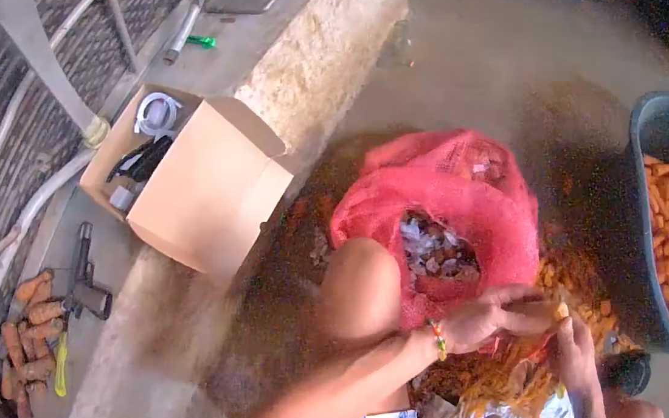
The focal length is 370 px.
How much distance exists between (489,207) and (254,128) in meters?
0.474

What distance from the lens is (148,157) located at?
0.699 meters

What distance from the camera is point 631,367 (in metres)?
0.716

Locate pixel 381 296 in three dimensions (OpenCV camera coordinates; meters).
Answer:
(0.063, 0.115, 0.485)

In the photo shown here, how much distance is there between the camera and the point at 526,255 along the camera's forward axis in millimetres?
653

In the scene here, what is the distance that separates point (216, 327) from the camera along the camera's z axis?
2.921ft

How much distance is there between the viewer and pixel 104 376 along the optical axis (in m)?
0.615

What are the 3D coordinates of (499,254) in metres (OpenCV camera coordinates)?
(0.324, 0.079, 0.674)

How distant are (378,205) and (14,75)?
27.08 inches

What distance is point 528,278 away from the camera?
0.656 metres

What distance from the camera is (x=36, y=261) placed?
0.635 metres

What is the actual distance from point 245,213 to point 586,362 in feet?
2.101

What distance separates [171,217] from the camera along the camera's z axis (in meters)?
0.599

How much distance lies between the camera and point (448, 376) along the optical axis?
750 millimetres

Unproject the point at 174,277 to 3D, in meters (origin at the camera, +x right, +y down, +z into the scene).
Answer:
(-0.334, 0.136, 0.720)
